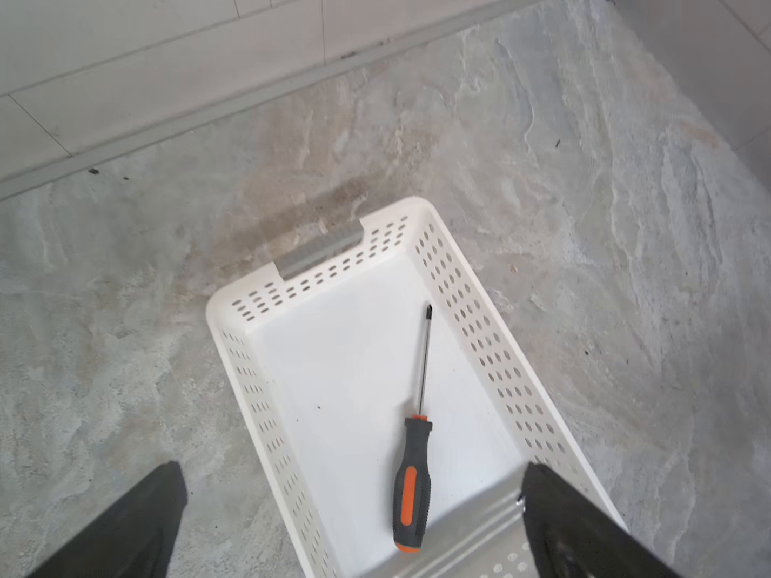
<question>TCP to the screwdriver seen at (411,491), side/vertical/depth components? Measure in cm. Leave out the unit. Count right and up and forward as positive.</question>
<answer>(4.8, -21.3, 13.5)</answer>
